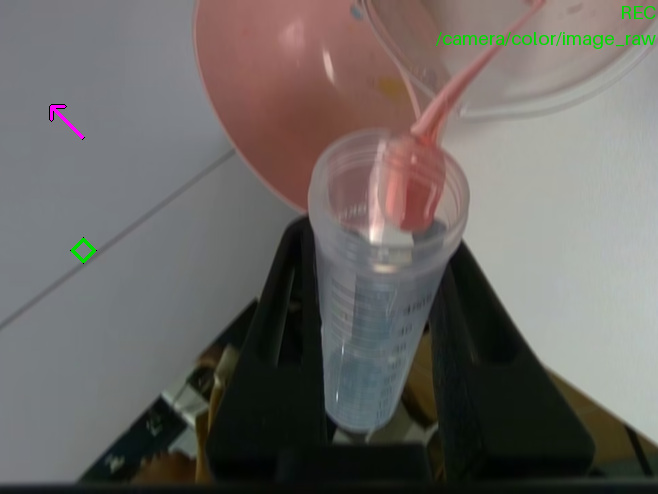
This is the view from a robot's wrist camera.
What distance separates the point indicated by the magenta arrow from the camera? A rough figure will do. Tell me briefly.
Maybe 0.27 m.
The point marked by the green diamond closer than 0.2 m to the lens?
no
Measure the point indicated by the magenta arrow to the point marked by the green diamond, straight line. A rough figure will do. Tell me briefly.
About 0.14 m apart.
